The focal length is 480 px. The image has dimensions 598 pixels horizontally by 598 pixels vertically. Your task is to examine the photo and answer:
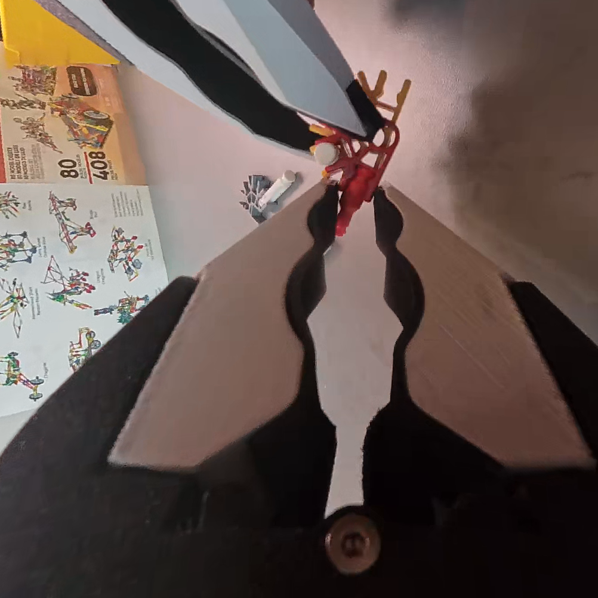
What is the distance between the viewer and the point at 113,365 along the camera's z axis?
0.084 m

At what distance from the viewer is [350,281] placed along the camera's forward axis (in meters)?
0.198

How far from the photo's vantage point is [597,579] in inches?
1.96

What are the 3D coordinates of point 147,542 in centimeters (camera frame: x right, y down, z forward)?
(-1.6, 2.7, 6.3)

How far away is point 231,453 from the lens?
0.070 meters

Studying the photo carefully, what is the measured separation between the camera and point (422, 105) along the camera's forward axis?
0.145m

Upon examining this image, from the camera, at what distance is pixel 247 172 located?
0.276 m

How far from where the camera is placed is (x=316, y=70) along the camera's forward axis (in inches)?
4.40

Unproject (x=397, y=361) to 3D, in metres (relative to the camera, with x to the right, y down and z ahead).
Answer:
(0.017, 0.010, 0.080)

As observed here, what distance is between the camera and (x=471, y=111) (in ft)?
0.421

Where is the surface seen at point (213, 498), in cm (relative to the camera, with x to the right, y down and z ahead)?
(-1.0, 2.4, 6.6)

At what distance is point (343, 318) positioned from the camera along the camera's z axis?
0.208m
